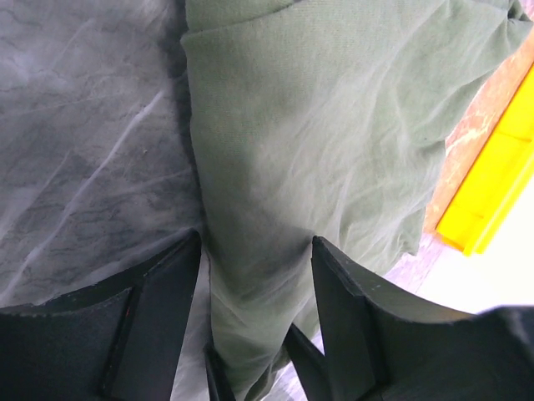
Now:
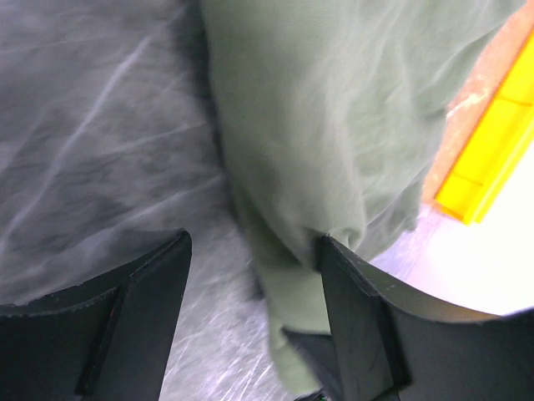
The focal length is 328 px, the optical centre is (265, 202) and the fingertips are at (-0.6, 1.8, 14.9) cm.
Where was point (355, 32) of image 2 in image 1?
[346, 87]
